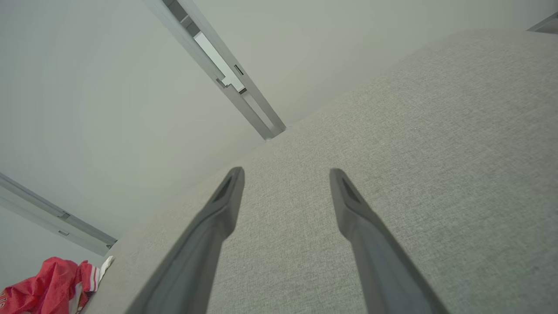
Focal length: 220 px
In camera coordinates, point (463, 294) has a depth of 13.0 centimetres.
Looking through the camera, point (398, 28) is about 59.4 centimetres away.
Seen from the camera, of point (109, 107) and point (467, 48) the further one is point (109, 107).
Weighing point (157, 44) against point (207, 239) for camera distance, the nearer is point (207, 239).
Measured from the camera, point (107, 90) is 66.8 centimetres away.
Straight-line distance, point (157, 44) to point (107, 90): 23.3 centimetres.
A straight line from point (398, 28) to point (467, 48) would be 37.3 centimetres long.
distance from point (109, 107) to point (463, 294) is roughly 91.8 centimetres
